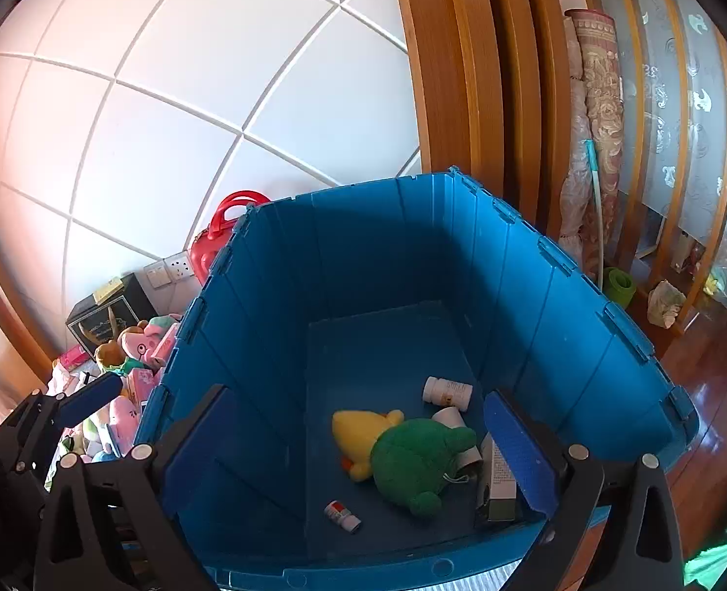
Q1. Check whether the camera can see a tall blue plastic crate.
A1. yes

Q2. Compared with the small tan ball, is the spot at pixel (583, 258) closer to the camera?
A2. I don't see the small tan ball anywhere in the frame.

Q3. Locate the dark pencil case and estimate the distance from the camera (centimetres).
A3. There isn't a dark pencil case in this view.

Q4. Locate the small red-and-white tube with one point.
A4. (342, 516)

